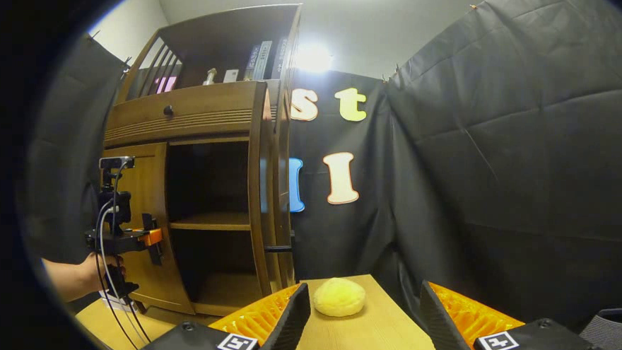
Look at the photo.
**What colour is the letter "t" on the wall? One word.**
Green

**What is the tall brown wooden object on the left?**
It is a wooden cabinet with shelves.

**Which one is closer up, the cabinet at (193,121) or point (205,75)?**
The cabinet at (193,121).

**I'd like to know which is nearer the camera: point (503,292) or point (350,60).**
Point (503,292).

**What is the distance between the camera and point (206,179)? No need to be exact. Write numbers in words.**
Eight hundred seventeen millimetres.

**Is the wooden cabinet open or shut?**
Open

**Estimate the distance between the camera and point (449,216). No need to be exact. Write numbers in words.**
Seven hundred forty-eight millimetres.

